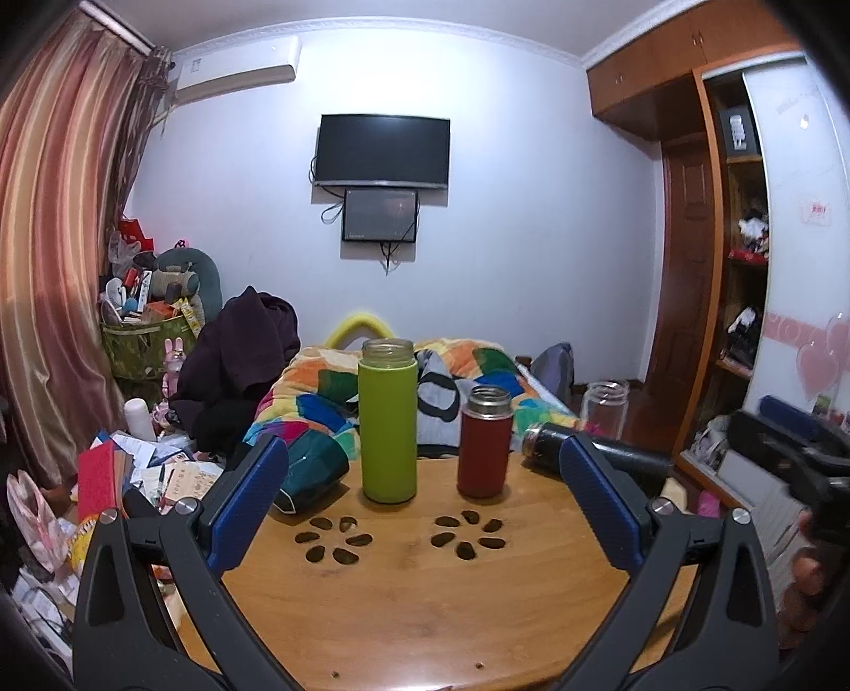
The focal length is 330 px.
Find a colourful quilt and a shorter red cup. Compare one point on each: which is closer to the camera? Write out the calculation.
Colourful quilt: at (319, 383), depth ~ 87.0 cm
Shorter red cup: at (484, 443), depth ~ 34.1 cm
Depths: 34.1 < 87.0
Closer to the camera: shorter red cup
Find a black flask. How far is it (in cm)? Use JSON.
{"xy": [627, 458], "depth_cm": 32.9}
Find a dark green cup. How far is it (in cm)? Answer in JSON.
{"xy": [311, 471], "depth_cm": 31.6}
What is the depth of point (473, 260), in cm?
188.8
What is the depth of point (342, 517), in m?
0.311
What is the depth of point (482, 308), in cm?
197.4
